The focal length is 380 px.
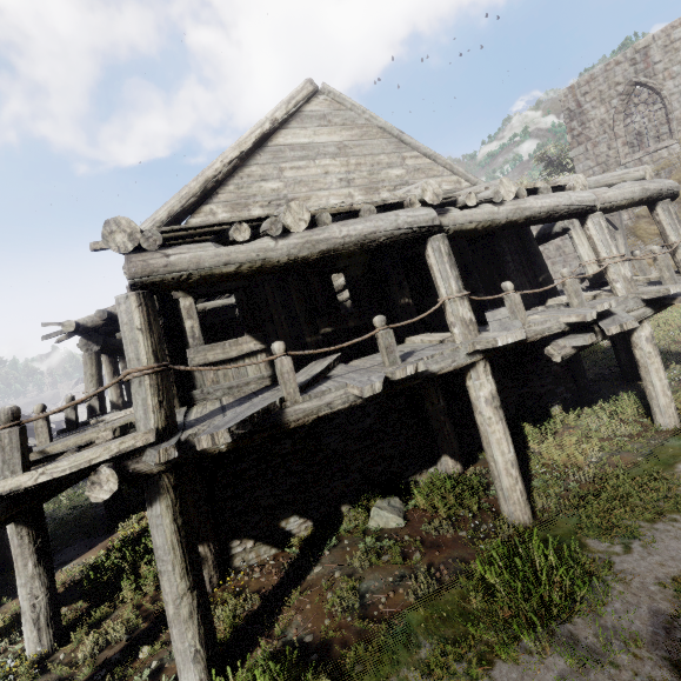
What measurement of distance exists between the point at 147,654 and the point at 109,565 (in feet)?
8.70

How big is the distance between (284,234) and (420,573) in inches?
199

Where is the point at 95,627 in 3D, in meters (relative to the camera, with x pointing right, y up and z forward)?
(-3.75, -4.39, 6.11)

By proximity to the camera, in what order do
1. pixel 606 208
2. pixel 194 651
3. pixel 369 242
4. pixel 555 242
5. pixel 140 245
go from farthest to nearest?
pixel 555 242
pixel 606 208
pixel 369 242
pixel 140 245
pixel 194 651

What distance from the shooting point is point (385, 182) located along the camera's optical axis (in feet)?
28.3

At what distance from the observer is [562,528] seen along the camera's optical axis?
5.25 meters

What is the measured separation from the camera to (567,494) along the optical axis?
6228 millimetres

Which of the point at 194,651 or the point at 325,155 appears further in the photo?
the point at 325,155

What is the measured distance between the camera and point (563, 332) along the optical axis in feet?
21.8

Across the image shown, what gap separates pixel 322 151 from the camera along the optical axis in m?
8.19

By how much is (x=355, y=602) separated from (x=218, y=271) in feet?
15.5

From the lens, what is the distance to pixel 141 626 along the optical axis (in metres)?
5.81

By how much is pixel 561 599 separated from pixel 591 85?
21.4 meters

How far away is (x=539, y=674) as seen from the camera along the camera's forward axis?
11.1 ft

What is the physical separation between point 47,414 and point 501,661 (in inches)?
203

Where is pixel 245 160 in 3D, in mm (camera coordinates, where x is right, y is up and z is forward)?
(-1945, 3716, 7666)

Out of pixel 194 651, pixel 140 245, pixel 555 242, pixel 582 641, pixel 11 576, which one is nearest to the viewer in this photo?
pixel 582 641

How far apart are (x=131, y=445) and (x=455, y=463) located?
5939mm

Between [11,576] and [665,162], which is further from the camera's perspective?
[665,162]

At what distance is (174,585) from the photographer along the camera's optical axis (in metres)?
4.25

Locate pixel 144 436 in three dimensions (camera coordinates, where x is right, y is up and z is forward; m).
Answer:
(-2.12, -1.03, 4.20)

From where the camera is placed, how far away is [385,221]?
18.7 feet

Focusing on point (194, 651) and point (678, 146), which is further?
point (678, 146)
